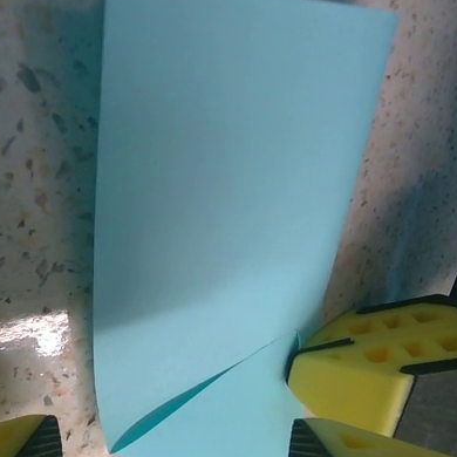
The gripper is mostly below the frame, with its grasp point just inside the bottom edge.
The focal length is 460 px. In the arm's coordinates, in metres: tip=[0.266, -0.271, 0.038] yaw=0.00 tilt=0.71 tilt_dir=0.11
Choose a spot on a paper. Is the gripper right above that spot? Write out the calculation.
Paper: pixel (240, 94)
Where the gripper would land: (102, 375)
Offset right in the image ≈ 0.043 m
Offset up in the image ≈ 0.064 m
Image right, in the arm's axes = (cos(yaw), sin(yaw)) = (cos(0.00), sin(0.00)) = (1.000, 0.000)
Image up, in the arm's axes = (-sin(yaw), cos(yaw)) = (0.000, 1.000)
Move = offset right · image right + offset up · image up = 0.043 · (1.000, 0.000) + 0.064 · (0.000, 1.000) = (0.043, 0.064) m
New position = tip + move = (0.266, -0.271) + (0.043, 0.064) = (0.309, -0.207) m
Length of the move = √(0.043² + 0.064²) = 0.077 m
Lined up (within 0.02 m)? 0.077 ≥ 0.02, so no
